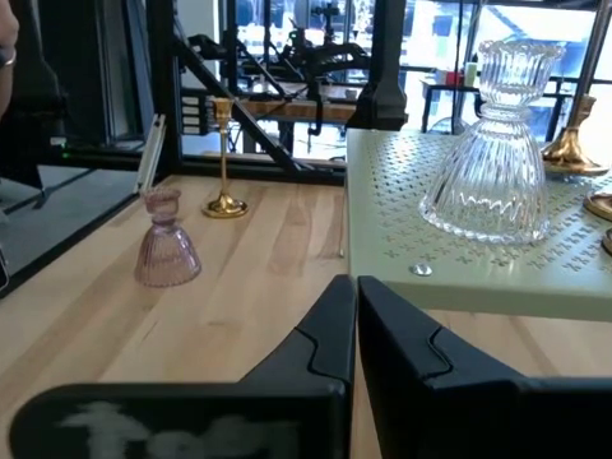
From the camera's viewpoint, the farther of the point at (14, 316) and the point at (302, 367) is the point at (14, 316).
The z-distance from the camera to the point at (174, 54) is 712 mm.
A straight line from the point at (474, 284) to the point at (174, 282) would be 349 mm long.
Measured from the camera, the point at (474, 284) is 162 mm away.
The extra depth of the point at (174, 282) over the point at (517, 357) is 93 mm.
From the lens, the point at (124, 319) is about 385 mm away.
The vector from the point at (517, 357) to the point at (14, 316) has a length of 448 mm.
